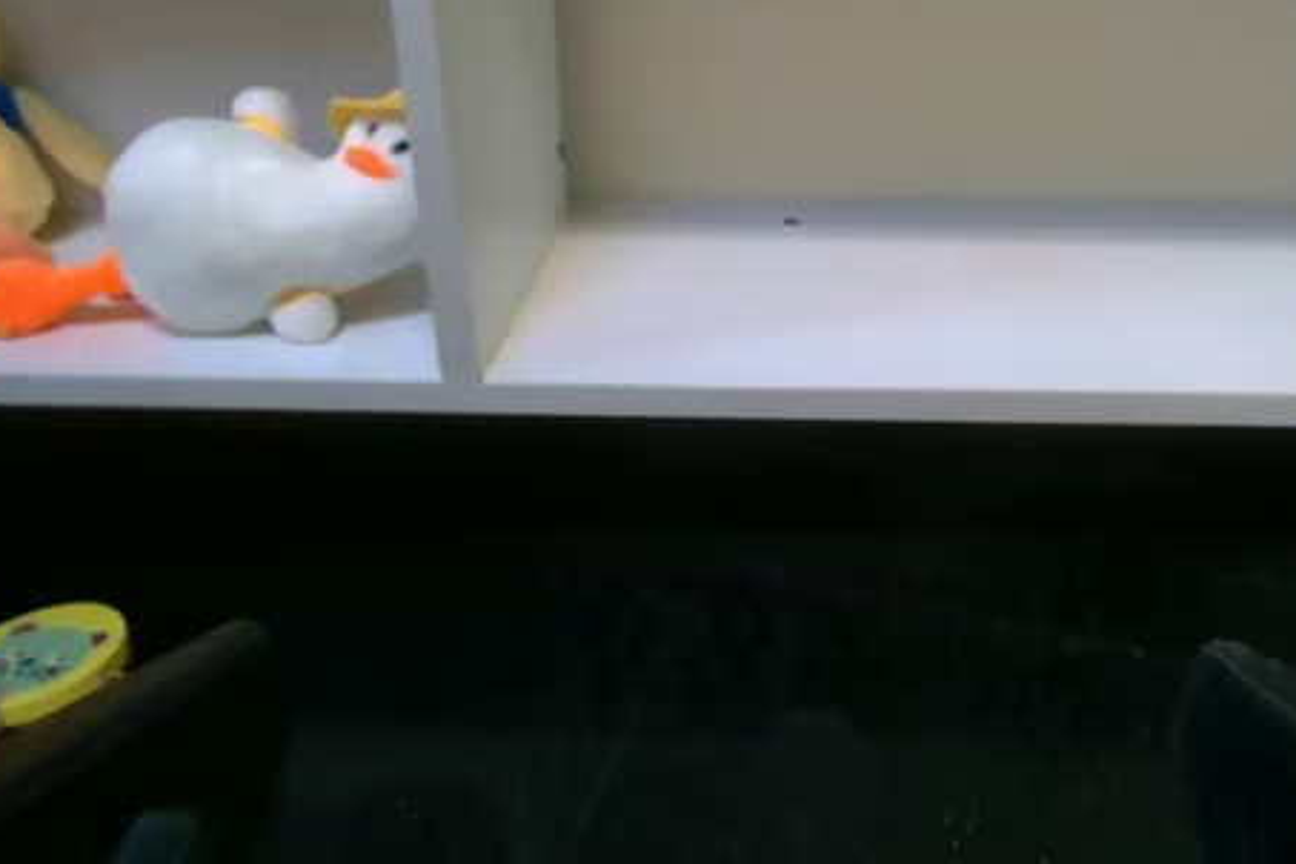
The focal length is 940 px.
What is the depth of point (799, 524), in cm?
36.9
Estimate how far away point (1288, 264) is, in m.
0.414
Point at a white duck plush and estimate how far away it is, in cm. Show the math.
Pixel: (258, 230)
Opposite edges: (191, 331), (195, 119)
Apparent span = sqrt((195 - 191)^2 + (331 - 119)^2) = 212 px
Actual span ≈ 7.2 cm
Depth = focal length * actual span / apparent span = 940 * 7.2 / 212 = 31.9 cm
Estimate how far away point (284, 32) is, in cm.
41.3
